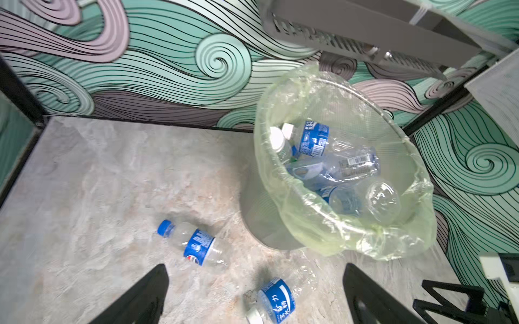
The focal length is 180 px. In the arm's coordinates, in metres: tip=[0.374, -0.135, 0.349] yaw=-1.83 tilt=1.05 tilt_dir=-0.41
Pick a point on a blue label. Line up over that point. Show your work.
Blue label: pixel (200, 241)
Where the gripper would land: (212, 286)
Gap right in the image ≈ -0.033 m
Gap up in the image ≈ 0.071 m
Image right, in the arm's axes = (cos(yaw), sin(yaw)) = (cos(-1.83), sin(-1.83)) = (-0.256, -0.967)
Image up, in the arm's axes = (-sin(yaw), cos(yaw)) = (0.967, -0.256)
Move = gap right * image right + gap up * image up = -0.033 * (-0.256, -0.967) + 0.071 * (0.967, -0.256) = (0.077, 0.014) m
Target = tip + move = (0.374, -0.135) + (0.077, 0.014) = (0.451, -0.121) m
Distance to move = sqrt(0.077^2 + 0.014^2) = 0.078 m
Lined up before moving (within 0.02 m)? 0.078 >= 0.02, so no
